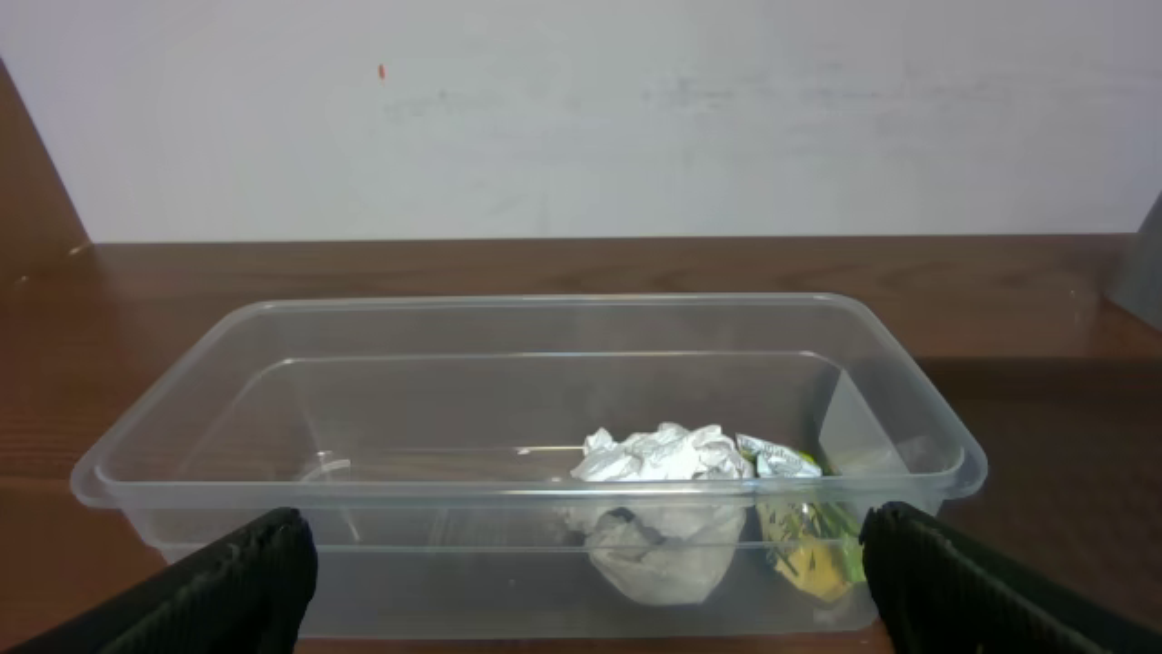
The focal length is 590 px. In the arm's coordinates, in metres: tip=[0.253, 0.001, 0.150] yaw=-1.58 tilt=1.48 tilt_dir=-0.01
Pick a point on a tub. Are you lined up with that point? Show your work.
Tub: pixel (527, 364)
Where the gripper would land if lowered vertically: below the image
Offset right in the image: about -0.030 m
Offset up in the image: about 0.196 m
Image right, in the arm's axes = (cos(yaw), sin(yaw)) = (cos(-1.58), sin(-1.58)) = (-0.009, -1.000)
Image up, in the arm's axes = (-sin(yaw), cos(yaw)) = (1.000, -0.009)
Move = offset right * image right + offset up * image up = -0.030 * (-0.009, -1.000) + 0.196 * (1.000, -0.009) = (0.196, 0.028) m
Goal = tip + move = (0.253, 0.001) + (0.196, 0.028) = (0.449, 0.029) m
Length of the move = sqrt(0.196^2 + 0.028^2) = 0.198 m
Lined up (within 0.02 m)? 0.198 >= 0.02, so no
